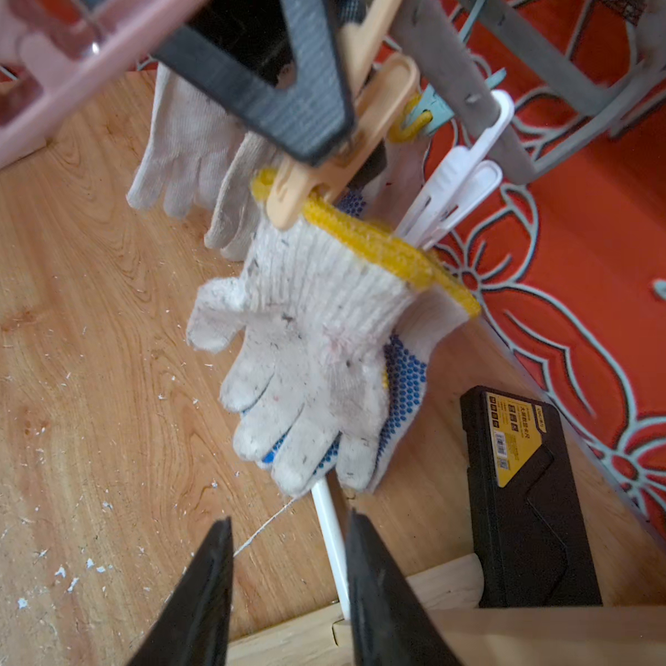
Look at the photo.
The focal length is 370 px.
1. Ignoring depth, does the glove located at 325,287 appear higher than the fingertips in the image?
Yes.
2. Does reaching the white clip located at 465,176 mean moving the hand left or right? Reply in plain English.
In the photo, the white clip located at 465,176 is found to the right of the gripper.
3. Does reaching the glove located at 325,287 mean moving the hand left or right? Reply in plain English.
In the photo, the glove located at 325,287 is found to the right of the gripper.
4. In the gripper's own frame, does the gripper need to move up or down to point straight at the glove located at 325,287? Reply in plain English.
In the end effector's frame, pointing straight at the glove located at 325,287 requires the gripper to move up.
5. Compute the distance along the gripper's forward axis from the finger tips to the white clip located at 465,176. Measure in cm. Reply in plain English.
Along where the gripper points, the separation between its tips and the white clip located at 465,176 is 10.1 centimetres.
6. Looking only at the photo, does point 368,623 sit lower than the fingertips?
Yes.
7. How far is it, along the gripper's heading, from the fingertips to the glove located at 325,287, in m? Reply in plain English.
Along the gripper's pointing direction, the glove located at 325,287 lies ahead of the fingertips by 0.048 metres.
